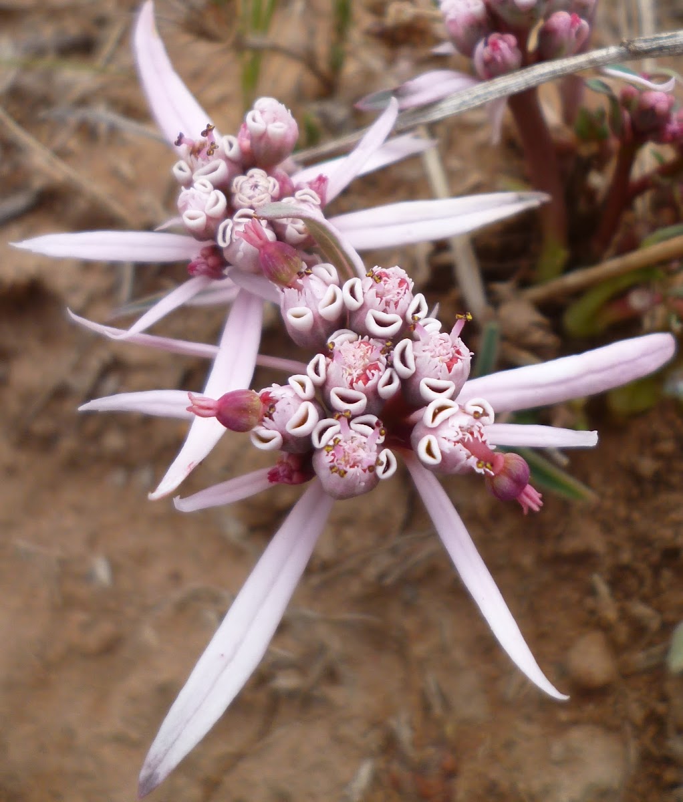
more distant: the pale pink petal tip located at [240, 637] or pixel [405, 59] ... Pixel [405, 59].
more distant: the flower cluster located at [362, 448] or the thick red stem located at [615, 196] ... The thick red stem.
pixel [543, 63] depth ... 7 cm.
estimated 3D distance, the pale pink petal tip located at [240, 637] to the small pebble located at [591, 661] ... 3 cm.
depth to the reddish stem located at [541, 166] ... 8 cm.
